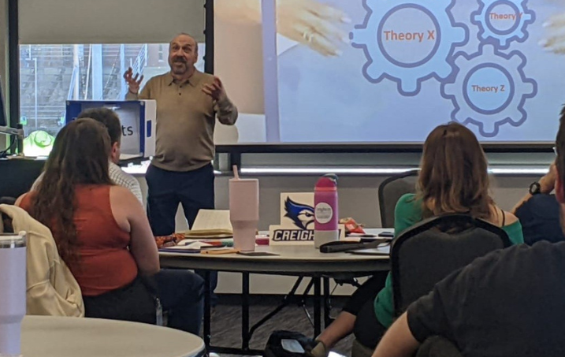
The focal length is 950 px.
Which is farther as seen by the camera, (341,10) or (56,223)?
(341,10)

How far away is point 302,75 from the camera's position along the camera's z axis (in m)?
5.76

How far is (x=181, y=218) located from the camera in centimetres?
605

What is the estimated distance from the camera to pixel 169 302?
347 cm

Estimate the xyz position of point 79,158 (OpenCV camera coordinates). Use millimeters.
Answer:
(-644, -66, 2997)

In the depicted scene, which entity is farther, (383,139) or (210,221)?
(383,139)

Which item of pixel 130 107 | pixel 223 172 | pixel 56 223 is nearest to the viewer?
pixel 56 223

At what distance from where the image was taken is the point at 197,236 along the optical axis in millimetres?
3597

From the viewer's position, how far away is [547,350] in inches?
42.8

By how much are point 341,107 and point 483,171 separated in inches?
118

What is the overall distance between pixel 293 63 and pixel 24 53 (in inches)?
76.8

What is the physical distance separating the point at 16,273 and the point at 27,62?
5134mm

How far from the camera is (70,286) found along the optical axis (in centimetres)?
288

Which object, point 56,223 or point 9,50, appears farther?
point 9,50

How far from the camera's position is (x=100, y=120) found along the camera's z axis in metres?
3.76

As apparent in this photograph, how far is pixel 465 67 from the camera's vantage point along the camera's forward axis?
5724mm

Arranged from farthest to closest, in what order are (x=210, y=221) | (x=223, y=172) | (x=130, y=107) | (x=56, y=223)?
(x=223, y=172), (x=130, y=107), (x=210, y=221), (x=56, y=223)

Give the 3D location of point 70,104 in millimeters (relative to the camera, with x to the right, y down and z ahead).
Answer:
(-1170, -411, 5213)

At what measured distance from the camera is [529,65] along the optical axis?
571 centimetres

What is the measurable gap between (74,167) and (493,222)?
1295 mm

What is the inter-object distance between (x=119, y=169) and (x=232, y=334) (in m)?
1.65

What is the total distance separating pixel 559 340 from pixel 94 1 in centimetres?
564

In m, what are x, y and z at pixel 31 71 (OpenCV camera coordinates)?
(-1.72, -0.74, 6.45)
